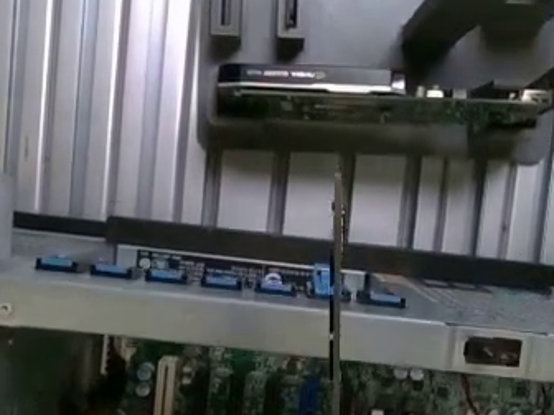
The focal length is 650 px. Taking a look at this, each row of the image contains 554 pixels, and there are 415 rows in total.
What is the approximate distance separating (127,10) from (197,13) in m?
0.040

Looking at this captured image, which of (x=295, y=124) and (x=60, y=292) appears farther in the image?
(x=295, y=124)

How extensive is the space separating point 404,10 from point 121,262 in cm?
21.7

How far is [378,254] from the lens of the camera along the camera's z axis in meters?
0.372

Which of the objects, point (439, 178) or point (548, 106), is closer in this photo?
point (548, 106)

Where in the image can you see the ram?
(338, 321)

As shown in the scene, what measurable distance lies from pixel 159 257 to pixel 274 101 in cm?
11.4

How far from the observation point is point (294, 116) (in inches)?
13.85

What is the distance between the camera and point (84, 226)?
38.0cm

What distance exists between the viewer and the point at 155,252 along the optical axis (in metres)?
0.370

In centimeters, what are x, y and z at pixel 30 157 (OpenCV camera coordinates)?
(-14.5, -2.9, 38.5)

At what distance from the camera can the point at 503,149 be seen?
1.272 feet

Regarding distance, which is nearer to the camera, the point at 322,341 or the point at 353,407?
the point at 322,341

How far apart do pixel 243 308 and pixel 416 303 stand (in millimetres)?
80

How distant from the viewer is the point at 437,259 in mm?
372

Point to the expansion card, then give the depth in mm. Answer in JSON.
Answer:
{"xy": [381, 102], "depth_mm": 319}

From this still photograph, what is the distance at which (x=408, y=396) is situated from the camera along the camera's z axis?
0.368 metres

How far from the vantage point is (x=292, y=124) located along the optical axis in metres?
0.374

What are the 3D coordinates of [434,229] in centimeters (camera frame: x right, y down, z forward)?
(9.4, 1.4, 38.9)
